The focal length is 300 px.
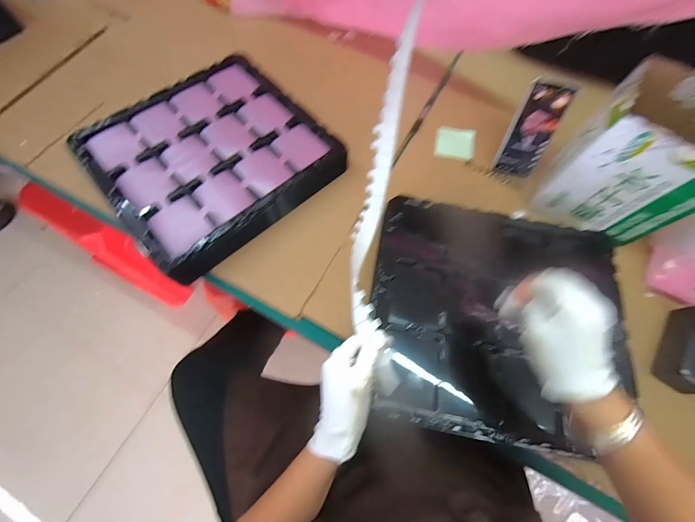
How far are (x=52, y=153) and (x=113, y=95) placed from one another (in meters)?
0.331

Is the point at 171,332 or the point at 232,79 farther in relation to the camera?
the point at 171,332

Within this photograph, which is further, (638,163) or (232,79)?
(232,79)

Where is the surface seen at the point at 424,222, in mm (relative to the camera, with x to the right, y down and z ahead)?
(126, -64, 489)

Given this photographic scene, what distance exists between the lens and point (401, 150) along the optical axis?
63.5 cm

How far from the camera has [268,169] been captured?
52.8 cm

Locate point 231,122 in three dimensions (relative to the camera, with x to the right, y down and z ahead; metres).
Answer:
(-0.221, -0.264, 0.563)

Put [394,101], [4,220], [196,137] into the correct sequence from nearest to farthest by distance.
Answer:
[394,101], [196,137], [4,220]

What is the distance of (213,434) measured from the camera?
0.492 meters

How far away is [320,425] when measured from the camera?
34.3 cm

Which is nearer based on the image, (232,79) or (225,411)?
(225,411)

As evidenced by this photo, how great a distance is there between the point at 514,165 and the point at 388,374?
1.597 ft

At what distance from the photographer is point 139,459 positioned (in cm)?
115.0

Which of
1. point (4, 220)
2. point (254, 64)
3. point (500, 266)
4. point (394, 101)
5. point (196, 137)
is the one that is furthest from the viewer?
point (4, 220)

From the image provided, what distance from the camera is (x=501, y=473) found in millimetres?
451

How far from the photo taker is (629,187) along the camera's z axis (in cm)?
45.6

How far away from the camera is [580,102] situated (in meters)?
0.617

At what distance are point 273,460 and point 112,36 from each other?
1.044 meters

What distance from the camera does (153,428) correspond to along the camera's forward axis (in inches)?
47.29

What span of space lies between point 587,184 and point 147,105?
788 mm

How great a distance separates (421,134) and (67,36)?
0.928m

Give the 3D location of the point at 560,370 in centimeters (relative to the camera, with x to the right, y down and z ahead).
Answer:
(20.7, 10.6, 28.9)

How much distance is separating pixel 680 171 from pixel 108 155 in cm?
87.7
